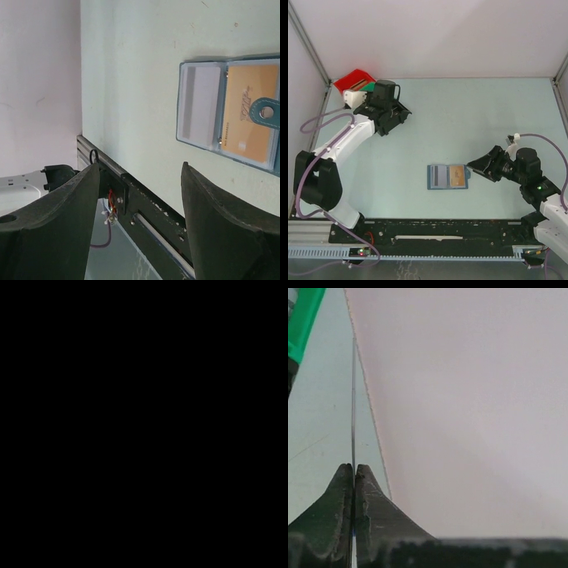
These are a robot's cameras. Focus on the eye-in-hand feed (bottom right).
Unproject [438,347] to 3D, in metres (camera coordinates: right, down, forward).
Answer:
(0.010, -0.094, 0.428)

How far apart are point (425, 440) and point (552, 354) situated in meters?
0.195

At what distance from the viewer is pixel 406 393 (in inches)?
18.81

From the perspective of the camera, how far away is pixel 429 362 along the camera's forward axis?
44.2 cm

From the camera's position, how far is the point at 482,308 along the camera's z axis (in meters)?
0.387

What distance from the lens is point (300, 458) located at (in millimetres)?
396

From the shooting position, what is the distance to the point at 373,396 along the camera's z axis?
506 mm

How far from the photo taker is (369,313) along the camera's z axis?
0.448 m

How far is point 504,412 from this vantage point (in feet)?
1.409

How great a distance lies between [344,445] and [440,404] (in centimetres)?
13.7

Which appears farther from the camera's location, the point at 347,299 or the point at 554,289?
the point at 347,299

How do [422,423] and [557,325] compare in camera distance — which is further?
[422,423]

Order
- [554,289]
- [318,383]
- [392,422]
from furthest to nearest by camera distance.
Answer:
[392,422]
[318,383]
[554,289]

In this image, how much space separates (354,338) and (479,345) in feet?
0.554

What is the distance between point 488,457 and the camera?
1.530 ft

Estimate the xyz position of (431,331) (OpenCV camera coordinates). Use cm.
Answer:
(0.3, -11.2, 42.2)

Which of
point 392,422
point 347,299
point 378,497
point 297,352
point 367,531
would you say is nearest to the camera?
point 367,531

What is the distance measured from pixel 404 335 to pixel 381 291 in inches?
2.33

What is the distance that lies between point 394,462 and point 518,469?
18.2 centimetres

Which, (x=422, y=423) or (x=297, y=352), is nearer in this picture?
(x=297, y=352)

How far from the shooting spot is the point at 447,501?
20.91 inches

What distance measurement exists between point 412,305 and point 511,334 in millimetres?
117

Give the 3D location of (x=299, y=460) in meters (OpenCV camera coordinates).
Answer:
(-0.149, 0.038, 0.395)
